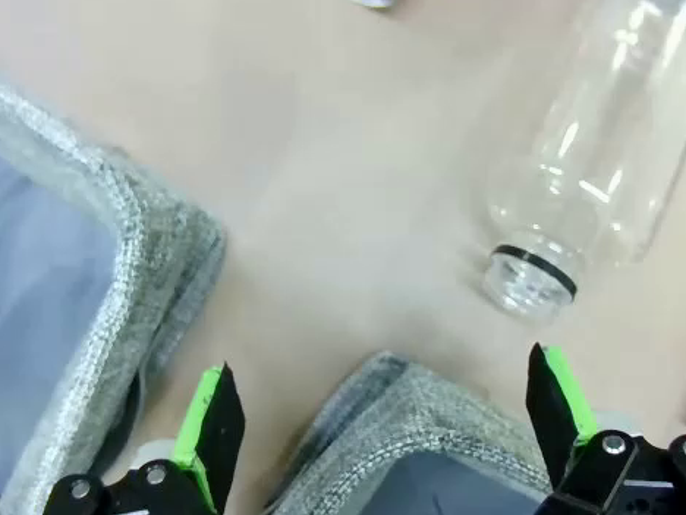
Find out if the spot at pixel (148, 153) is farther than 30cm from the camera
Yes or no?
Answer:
No
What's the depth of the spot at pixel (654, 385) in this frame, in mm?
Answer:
Roughly 263mm
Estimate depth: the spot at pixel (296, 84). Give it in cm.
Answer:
Roughly 25.8cm
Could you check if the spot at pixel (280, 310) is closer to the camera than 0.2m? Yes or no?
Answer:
No
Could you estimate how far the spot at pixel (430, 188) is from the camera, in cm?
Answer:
Roughly 26.0cm
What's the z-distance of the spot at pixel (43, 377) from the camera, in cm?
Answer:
Roughly 23.0cm
